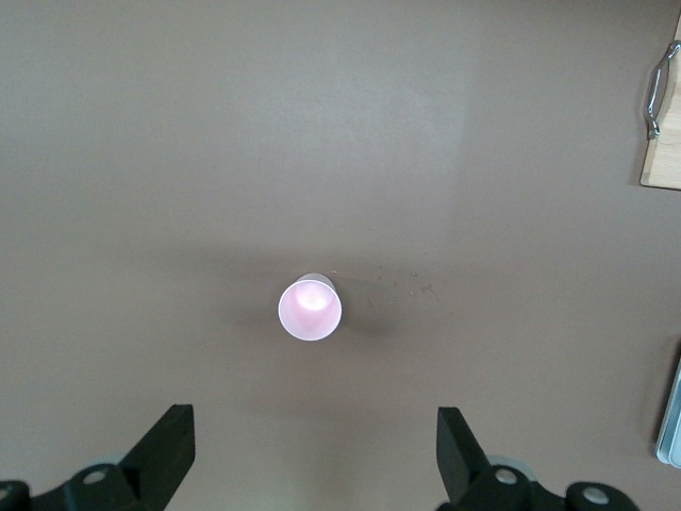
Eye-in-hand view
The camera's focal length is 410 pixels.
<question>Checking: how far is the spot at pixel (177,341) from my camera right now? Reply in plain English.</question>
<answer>The estimated depth of the spot at pixel (177,341) from the camera is 58.9 centimetres.</answer>
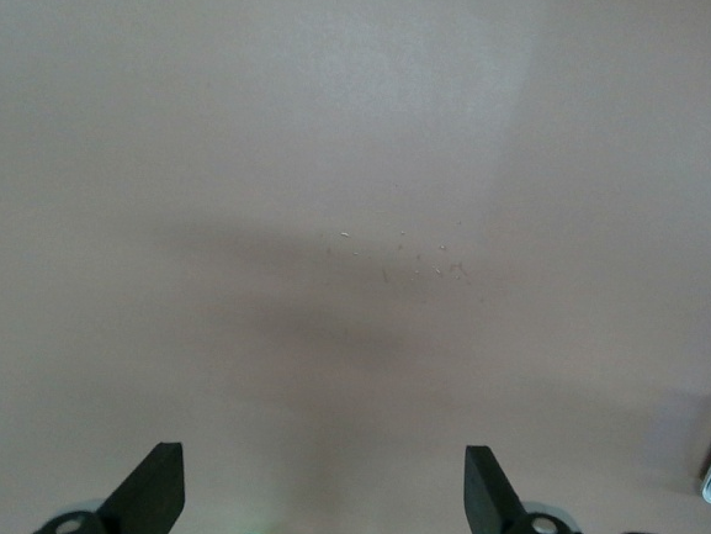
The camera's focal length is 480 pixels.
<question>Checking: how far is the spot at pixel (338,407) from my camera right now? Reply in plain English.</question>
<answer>The estimated depth of the spot at pixel (338,407) from the camera is 58.7 centimetres.</answer>
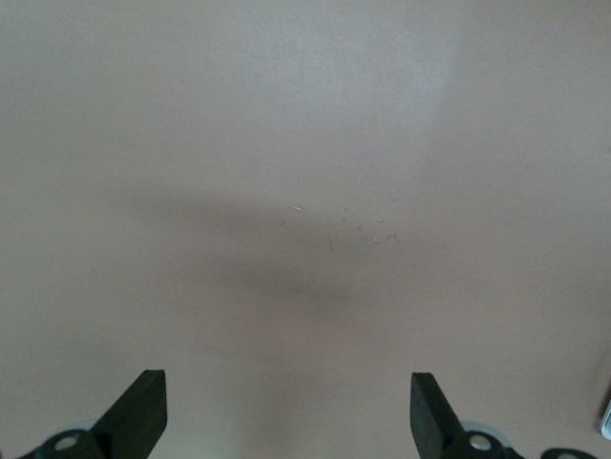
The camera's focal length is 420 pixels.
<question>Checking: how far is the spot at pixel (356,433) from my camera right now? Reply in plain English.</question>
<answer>The estimated depth of the spot at pixel (356,433) from the camera is 62.5 centimetres.</answer>
